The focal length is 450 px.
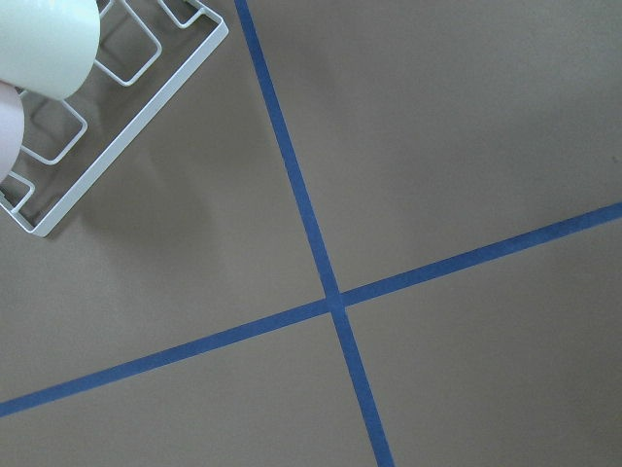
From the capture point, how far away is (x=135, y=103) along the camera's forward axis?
36.7cm

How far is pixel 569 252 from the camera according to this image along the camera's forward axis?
0.290 metres

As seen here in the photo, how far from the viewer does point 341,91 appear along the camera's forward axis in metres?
0.342

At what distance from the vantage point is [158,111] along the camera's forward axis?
365 millimetres

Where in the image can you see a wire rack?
[131,117]

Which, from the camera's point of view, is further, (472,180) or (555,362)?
(472,180)

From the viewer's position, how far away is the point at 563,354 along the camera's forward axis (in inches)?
10.93

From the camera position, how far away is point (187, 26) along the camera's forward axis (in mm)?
372

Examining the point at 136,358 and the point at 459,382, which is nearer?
the point at 459,382

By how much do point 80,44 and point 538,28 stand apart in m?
0.311

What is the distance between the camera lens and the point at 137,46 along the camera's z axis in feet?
1.229

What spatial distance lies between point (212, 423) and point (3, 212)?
0.803 feet

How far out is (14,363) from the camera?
0.338 metres

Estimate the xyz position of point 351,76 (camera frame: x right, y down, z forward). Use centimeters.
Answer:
(3.0, -12.1, 34.4)

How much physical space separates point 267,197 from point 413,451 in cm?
19.5

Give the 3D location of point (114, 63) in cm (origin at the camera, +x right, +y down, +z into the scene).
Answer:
(-16.3, -14.3, 37.4)

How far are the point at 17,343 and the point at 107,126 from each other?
0.181m
